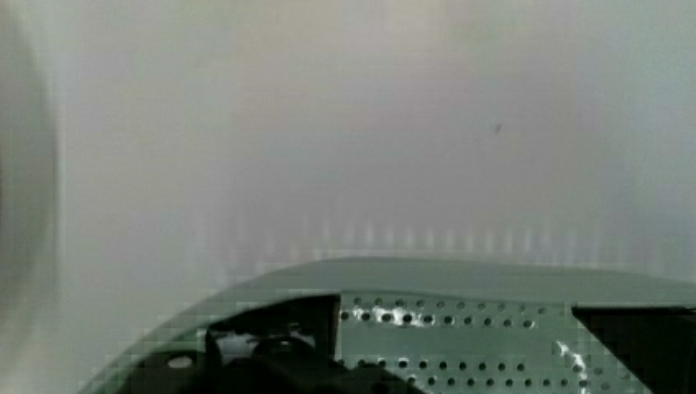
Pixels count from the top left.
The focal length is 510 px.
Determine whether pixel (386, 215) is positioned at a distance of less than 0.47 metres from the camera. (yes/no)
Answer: Yes.
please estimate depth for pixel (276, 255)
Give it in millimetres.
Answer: Around 189 millimetres.
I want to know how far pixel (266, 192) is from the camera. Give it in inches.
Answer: I'd say 7.5 inches.
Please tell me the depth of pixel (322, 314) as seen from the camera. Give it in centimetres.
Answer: Around 12.1 centimetres.
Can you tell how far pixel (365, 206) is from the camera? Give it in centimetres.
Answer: It's 18.8 centimetres away.
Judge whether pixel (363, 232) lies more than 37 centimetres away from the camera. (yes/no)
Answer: No.
